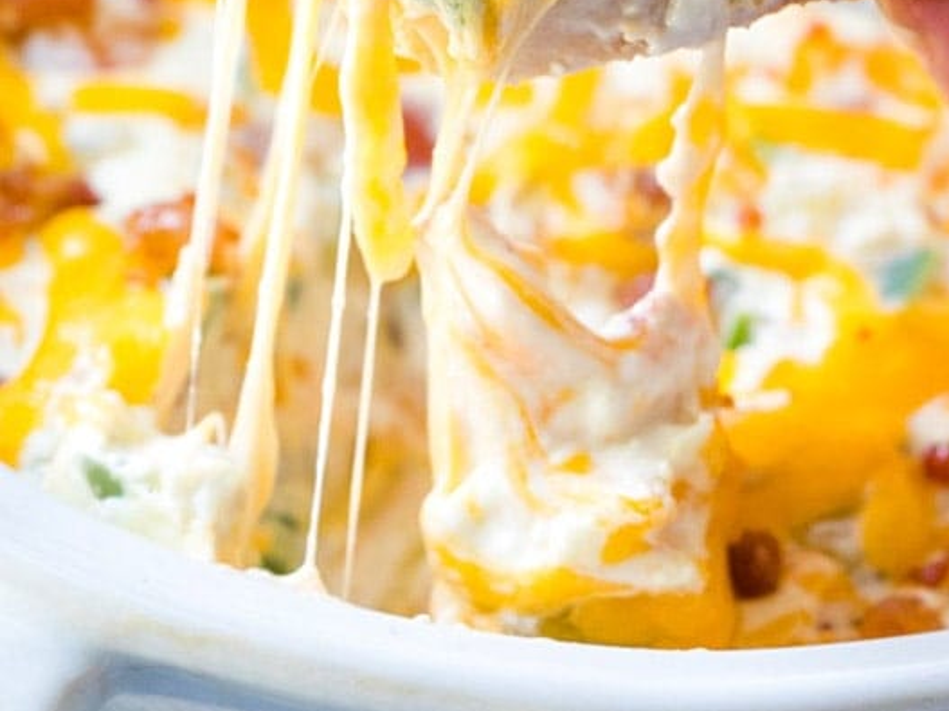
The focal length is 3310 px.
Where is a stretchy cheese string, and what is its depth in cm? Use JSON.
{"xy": [280, 240], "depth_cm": 30.2}
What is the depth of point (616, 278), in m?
0.350
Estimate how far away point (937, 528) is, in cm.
33.0
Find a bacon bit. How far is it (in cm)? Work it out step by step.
Position in the image: (170, 238)
Edge pixels: (125, 240), (238, 238)
Size in the image = sqrt((238 - 125)^2 + (240 - 238)^2) = 113 px
True size: about 1.2 cm
Depth = focal length * true size / size in the image = 3310 * 1.2 / 113 = 35.2 cm
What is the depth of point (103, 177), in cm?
35.2
